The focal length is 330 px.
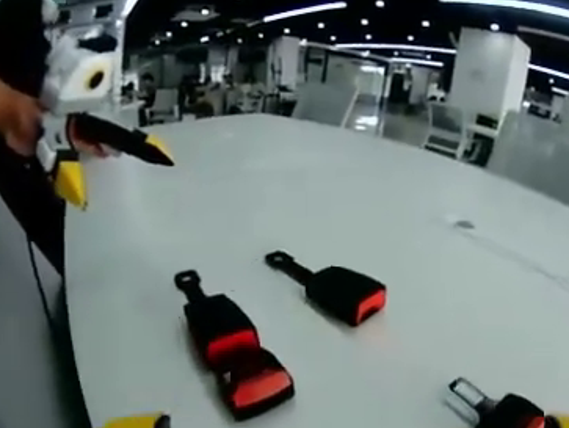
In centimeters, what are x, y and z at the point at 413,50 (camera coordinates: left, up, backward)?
(-229.9, 330.0, -559.5)

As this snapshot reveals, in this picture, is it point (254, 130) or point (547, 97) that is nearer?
point (254, 130)

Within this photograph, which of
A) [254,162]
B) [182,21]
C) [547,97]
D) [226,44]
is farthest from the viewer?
[226,44]

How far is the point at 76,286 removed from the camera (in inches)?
13.54

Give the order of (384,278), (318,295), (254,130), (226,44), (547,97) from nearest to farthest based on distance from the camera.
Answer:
1. (318,295)
2. (384,278)
3. (254,130)
4. (547,97)
5. (226,44)

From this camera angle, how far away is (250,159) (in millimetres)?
874

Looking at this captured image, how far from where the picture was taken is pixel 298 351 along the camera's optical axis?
264mm

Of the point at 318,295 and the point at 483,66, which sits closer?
the point at 318,295

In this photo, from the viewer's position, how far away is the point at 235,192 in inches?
24.87

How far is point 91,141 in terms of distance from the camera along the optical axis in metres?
0.333

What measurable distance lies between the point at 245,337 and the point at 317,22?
23.575 feet

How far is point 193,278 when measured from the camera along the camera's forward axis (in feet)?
1.166

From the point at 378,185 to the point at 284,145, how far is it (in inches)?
17.35

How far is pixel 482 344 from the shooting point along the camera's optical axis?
265 mm

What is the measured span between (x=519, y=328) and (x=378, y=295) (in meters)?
0.176

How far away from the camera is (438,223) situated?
536mm

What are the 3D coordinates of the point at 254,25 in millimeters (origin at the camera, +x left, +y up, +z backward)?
(776, 3997, -6216)

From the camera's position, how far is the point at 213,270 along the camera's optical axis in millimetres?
382

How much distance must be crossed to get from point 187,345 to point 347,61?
672.5cm

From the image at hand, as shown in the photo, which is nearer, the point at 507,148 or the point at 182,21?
the point at 507,148

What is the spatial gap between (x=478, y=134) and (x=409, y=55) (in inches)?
144.09

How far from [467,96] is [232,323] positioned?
5.379 meters

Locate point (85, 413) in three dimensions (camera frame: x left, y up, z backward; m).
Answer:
(0.175, -0.150, -0.203)
